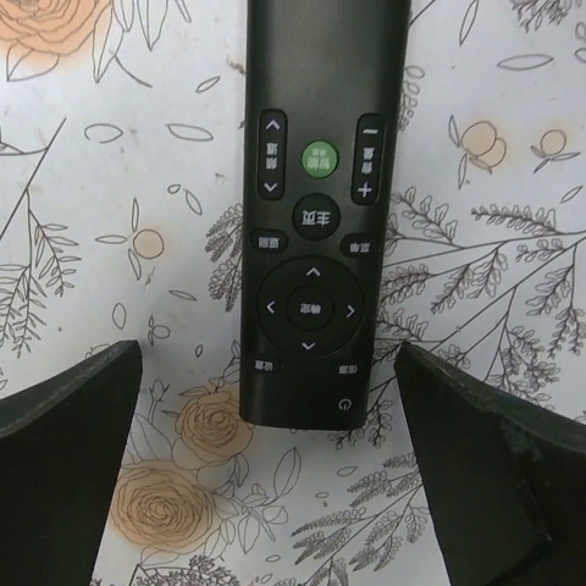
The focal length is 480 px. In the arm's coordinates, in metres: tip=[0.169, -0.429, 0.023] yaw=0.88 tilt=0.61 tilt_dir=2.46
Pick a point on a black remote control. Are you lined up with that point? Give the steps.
Black remote control: at (325, 64)
Going straight down, the gripper lands at: (269, 355)
Error right in the picture ≈ 0.014 m
Error up in the picture ≈ 0.080 m
Picture right, in the arm's axes = (cos(yaw), sin(yaw)) = (cos(0.88), sin(0.88)) = (0.637, 0.771)
Picture up, in the arm's axes = (-sin(yaw), cos(yaw)) = (-0.771, 0.637)
Move = error right × picture right + error up × picture up = 0.014 × (0.637, 0.771) + 0.080 × (-0.771, 0.637) = (-0.053, 0.062) m
Goal = tip + move = (0.169, -0.429) + (-0.053, 0.062) = (0.116, -0.367) m
Length of the move = √((-0.053)² + 0.062²) = 0.082 m
Lined up (within 0.02 m)? 0.082 ≥ 0.02, so no
